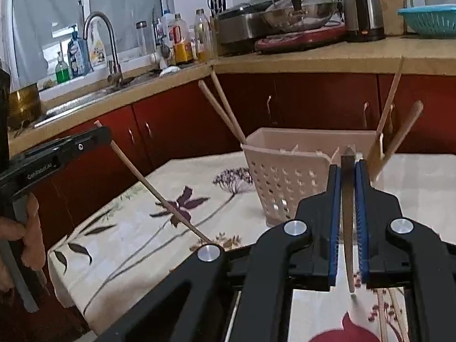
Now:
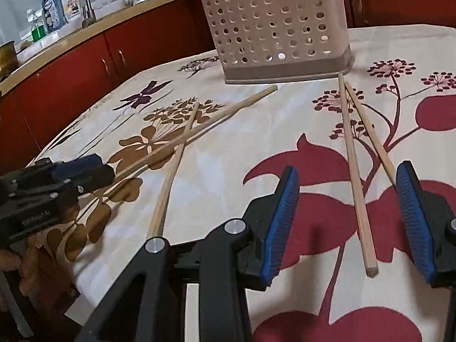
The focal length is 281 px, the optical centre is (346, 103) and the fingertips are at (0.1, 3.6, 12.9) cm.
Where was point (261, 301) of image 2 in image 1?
out of view
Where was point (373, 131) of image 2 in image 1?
[401, 317]
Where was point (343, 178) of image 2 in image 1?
out of view
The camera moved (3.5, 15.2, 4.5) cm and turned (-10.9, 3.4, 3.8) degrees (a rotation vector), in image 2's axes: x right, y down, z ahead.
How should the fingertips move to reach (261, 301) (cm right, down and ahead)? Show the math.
Match in image 1: out of view, so can't triangulate
Depth by eye: about 11.0 cm
Right of the camera: about -4.3 cm
Down from the camera: about 10.0 cm
Offset = (right, down, depth) - fingertips = (-4.3, 10.0, 11.0) - (0.1, 3.6, 12.9) = (-4.4, 6.4, -1.9) cm
Between the fingers? no
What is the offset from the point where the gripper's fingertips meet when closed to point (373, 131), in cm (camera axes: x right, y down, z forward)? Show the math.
Match in image 1: (401, 317)
Lens distortion: too large to triangulate
Depth by eye: about 22.3 cm
Right of the camera = (x - centre x) * depth / focal length = (373 - 346) * 22.3 / 281 = 2.1 cm
Down from the camera = (y - centre y) * depth / focal length = (131 - 103) * 22.3 / 281 = 2.2 cm
Offset = (right, down, depth) - fingertips = (2.1, 2.2, 22.3) - (0.1, 3.6, 12.9) = (2.0, -1.4, 9.4) cm
Between the fingers? no
